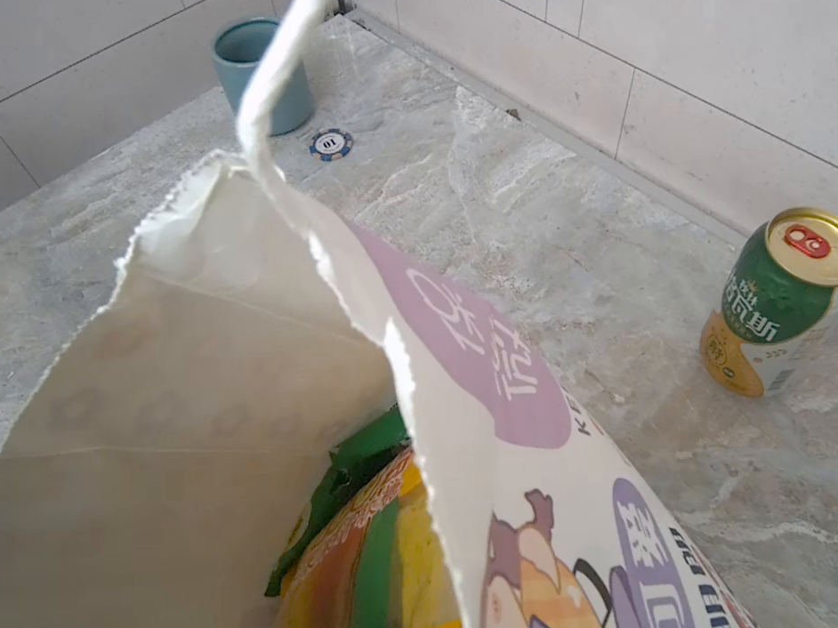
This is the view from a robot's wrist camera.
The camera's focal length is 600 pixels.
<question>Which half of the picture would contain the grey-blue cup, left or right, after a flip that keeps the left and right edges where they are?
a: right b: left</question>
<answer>b</answer>
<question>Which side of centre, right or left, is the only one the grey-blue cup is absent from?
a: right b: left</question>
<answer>a</answer>
